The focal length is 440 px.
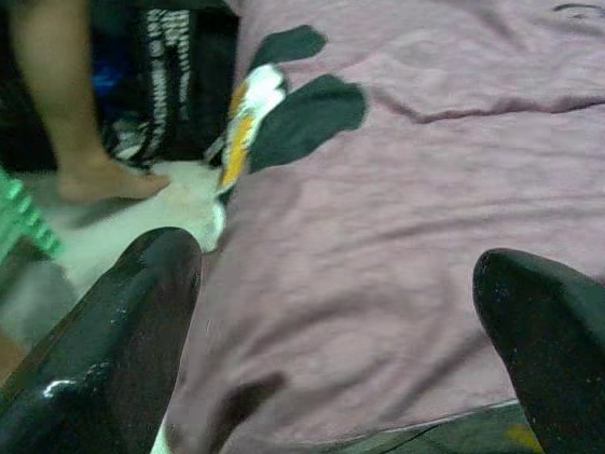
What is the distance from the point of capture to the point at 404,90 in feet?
1.017

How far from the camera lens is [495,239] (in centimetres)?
19.0

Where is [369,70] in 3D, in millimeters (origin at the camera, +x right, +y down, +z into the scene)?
(51, -119, 335)

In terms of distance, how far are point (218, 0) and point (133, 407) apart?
1024 mm

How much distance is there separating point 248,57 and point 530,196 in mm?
388

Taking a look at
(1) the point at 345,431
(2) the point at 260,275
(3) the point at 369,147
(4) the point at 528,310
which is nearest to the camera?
(4) the point at 528,310

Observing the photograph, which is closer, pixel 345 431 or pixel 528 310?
pixel 528 310

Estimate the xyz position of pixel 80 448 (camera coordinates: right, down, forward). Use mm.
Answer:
(-28, 28, 55)

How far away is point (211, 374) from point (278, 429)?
1.88 inches

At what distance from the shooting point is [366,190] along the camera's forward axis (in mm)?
227

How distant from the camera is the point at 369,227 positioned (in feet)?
0.652

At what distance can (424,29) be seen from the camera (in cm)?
41.4

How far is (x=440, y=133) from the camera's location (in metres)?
0.268

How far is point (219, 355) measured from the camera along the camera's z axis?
8.34 inches

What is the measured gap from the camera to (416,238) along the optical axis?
0.633ft

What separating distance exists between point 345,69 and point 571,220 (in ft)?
0.689

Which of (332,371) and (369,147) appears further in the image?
(369,147)

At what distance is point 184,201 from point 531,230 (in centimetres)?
84.3

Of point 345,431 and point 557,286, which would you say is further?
point 345,431

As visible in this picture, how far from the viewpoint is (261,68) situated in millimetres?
418

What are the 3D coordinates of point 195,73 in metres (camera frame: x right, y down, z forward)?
(-0.231, -0.331, 0.959)

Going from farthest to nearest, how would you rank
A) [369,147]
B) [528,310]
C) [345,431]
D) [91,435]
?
1. [369,147]
2. [345,431]
3. [528,310]
4. [91,435]
